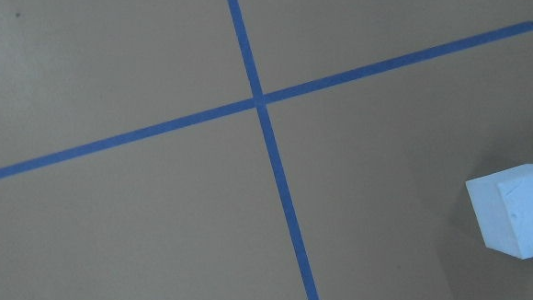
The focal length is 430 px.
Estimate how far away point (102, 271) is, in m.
0.41
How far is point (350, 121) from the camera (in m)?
0.41
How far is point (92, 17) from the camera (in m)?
0.43
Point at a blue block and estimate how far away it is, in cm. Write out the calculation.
Location: (501, 196)
Opposite edges: (499, 172), (499, 250)
Size in the image = 250 - 172 = 78 px
True size: about 6.7 cm
Distance = focal length * true size / size in the image = 430 * 6.7 / 78 = 36.9 cm
